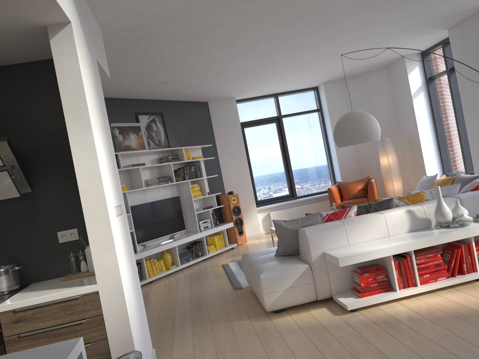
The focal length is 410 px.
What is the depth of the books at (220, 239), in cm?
793.1
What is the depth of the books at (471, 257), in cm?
387.1
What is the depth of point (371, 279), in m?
3.824
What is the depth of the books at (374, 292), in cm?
381.4
